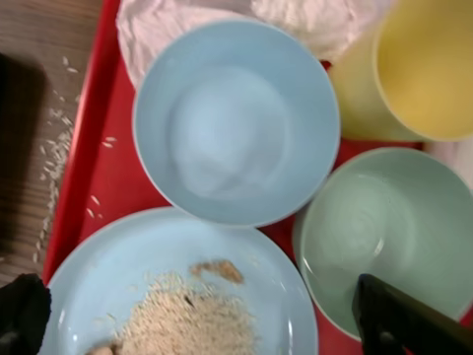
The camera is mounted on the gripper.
With the gripper not moving, is it right or left that the blue bowl at (236, 111) must go in the image to align with it?
=> Left.
Across the image, toward the yellow cup, which way does the red tray at (105, 176) need to go? Left or right?
=> Right.
Based on this camera view, which vertical direction (down or up) decreases the gripper's distance from the yellow cup?
=> Up.
The direction from the yellow cup to the red tray at (105, 176) in the image: down or up?
=> Down.
